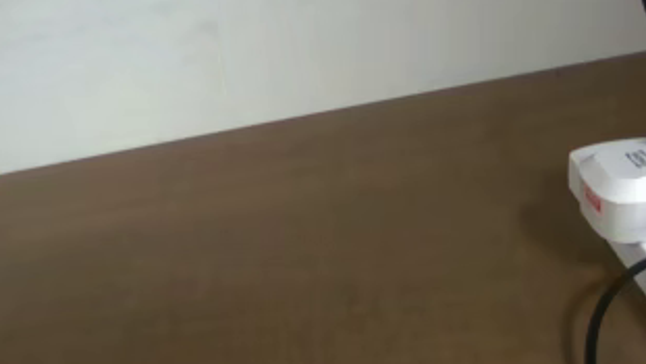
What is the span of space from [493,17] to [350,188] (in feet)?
0.697

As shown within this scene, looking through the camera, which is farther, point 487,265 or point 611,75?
point 611,75

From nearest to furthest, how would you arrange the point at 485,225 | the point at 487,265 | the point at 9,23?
the point at 487,265 < the point at 485,225 < the point at 9,23

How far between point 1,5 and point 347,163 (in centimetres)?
33.1

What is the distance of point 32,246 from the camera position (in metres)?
0.499

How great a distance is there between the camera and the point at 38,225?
0.528m

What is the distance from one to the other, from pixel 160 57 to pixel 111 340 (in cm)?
29.2

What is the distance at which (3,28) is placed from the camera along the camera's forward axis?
0.566 m

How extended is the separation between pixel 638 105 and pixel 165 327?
15.11 inches

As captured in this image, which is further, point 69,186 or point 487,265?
point 69,186

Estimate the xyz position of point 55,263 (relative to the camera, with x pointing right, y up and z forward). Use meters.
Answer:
(-0.197, -0.060, 0.472)

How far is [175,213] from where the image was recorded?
510 millimetres

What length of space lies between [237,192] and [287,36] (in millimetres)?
156

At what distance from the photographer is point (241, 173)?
0.549 metres

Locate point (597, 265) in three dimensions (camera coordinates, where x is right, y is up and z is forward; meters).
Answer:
(0.144, -0.045, 0.387)

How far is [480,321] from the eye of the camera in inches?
14.20

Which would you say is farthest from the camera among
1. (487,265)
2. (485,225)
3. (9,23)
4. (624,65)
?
(624,65)

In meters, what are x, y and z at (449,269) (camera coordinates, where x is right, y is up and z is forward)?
(0.070, -0.050, 0.403)

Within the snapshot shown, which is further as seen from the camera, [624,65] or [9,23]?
[624,65]

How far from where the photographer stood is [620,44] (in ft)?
2.035

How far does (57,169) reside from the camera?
0.623m

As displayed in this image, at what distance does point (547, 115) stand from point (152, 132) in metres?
0.337

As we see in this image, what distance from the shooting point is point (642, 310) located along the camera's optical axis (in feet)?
1.157
